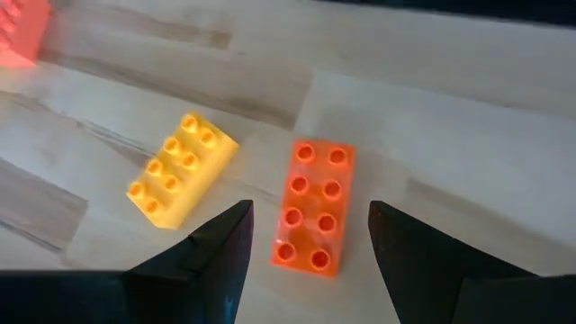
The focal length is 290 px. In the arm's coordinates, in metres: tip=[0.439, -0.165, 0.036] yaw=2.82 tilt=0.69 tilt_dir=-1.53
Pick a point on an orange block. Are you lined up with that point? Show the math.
Orange block: pixel (314, 206)
Where the gripper would land if lowered straight down: (328, 222)
Gap right in the picture ~ -0.007 m
Gap up in the picture ~ 0.008 m
Picture right, in the arm's axes = (cos(yaw), sin(yaw)) = (cos(2.82), sin(2.82)) = (-0.949, 0.316)
Picture up, in the arm's axes = (-sin(yaw), cos(yaw)) = (-0.316, -0.949)
Move = gap right * picture right + gap up * picture up = -0.007 * (-0.949, 0.316) + 0.008 * (-0.316, -0.949) = (0.004, -0.010) m
Goal = tip + move = (0.439, -0.165) + (0.004, -0.010) = (0.443, -0.175) m
Length of the move = sqrt(0.004**2 + (-0.010)**2) = 0.011 m
Lined up (within 0.02 m)? 0.011 < 0.02, so yes
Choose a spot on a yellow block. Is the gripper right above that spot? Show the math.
Yellow block: pixel (181, 169)
Where the gripper would land if lowered straight down: (328, 222)
Gap right in the picture ~ -0.083 m
Gap up in the picture ~ 0.033 m
Picture right, in the arm's axes = (cos(yaw), sin(yaw)) = (cos(2.82), sin(2.82)) = (-0.949, 0.316)
Picture up, in the arm's axes = (-sin(yaw), cos(yaw)) = (-0.316, -0.949)
Move = gap right * picture right + gap up * picture up = -0.083 * (-0.949, 0.316) + 0.033 * (-0.316, -0.949) = (0.068, -0.058) m
Goal = tip + move = (0.439, -0.165) + (0.068, -0.058) = (0.507, -0.223) m
Length of the move = sqrt(0.068**2 + (-0.058)**2) = 0.089 m
Lined up (within 0.02 m)? 0.089 >= 0.02, so no
